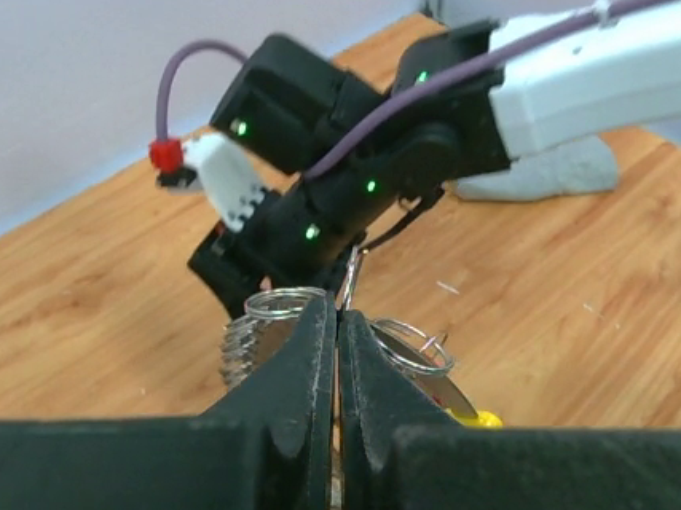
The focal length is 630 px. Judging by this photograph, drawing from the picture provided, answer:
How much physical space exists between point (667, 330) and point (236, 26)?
620 millimetres

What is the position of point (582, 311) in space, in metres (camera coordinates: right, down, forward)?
(0.246, 0.057, 0.632)

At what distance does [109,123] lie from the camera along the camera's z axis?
759mm

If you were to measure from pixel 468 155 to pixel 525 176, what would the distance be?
1.388 feet

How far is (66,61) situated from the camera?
2.226 feet

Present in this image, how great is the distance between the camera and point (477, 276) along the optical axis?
66.5 centimetres

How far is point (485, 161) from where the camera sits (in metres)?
0.333

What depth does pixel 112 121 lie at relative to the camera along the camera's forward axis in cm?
76.1

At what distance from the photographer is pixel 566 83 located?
0.294 meters

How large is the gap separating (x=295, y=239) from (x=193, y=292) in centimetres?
29.5

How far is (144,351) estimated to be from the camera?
2.046 feet

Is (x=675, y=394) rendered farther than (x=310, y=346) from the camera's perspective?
Yes

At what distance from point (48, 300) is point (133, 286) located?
0.091m

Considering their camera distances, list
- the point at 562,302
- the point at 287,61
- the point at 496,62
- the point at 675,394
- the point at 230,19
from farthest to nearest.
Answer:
the point at 230,19 → the point at 562,302 → the point at 675,394 → the point at 287,61 → the point at 496,62

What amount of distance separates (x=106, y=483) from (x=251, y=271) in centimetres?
39.9

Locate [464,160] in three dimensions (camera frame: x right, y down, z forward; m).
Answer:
(0.067, -0.051, 0.333)

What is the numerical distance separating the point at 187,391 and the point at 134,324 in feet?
0.336

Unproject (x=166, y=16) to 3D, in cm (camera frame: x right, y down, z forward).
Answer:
(-20.6, -28.3, 72.9)

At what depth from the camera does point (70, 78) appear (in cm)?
69.4

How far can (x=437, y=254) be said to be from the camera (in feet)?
2.254

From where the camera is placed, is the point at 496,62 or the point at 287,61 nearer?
the point at 496,62

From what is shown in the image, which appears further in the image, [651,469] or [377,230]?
[377,230]

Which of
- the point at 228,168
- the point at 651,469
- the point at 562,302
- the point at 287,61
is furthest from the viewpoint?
the point at 562,302
